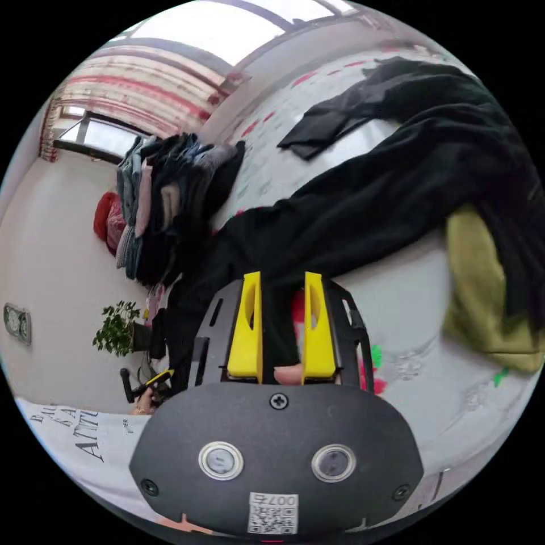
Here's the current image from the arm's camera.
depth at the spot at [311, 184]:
23.9 centimeters
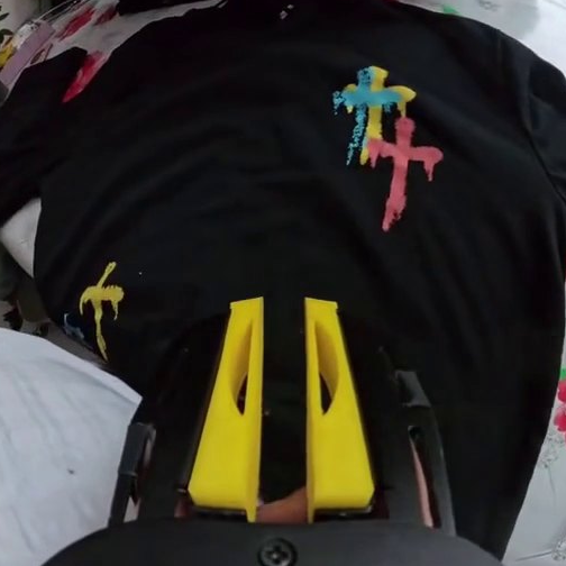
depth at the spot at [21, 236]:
38.0 centimeters
